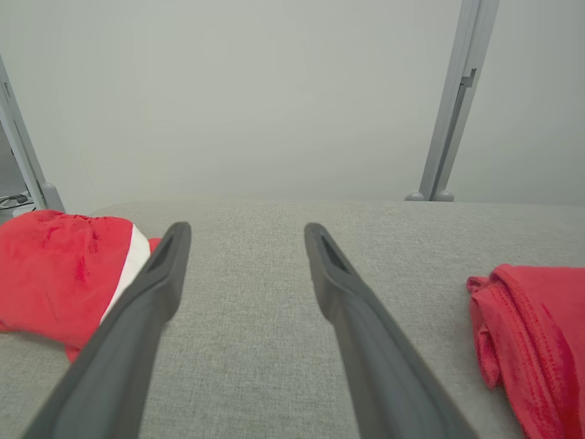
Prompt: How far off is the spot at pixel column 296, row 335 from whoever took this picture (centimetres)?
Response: About 21.8 cm

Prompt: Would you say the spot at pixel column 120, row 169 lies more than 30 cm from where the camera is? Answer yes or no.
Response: Yes

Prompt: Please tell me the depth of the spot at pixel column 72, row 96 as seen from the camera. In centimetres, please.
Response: About 61.3 cm

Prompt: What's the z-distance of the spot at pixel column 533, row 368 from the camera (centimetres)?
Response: About 17.0 cm

